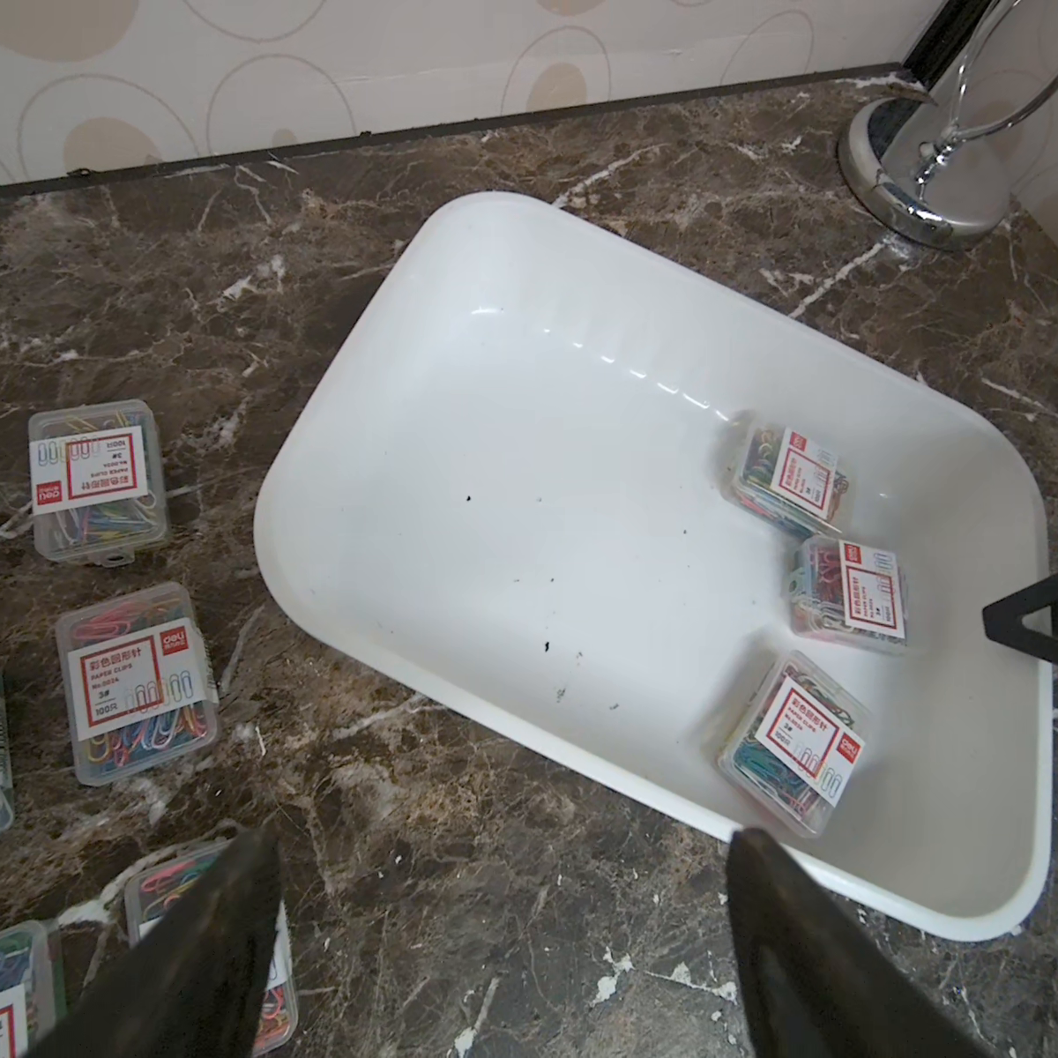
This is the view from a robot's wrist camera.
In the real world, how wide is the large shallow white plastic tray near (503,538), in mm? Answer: 347
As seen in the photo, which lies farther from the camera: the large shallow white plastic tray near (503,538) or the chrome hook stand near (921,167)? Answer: chrome hook stand
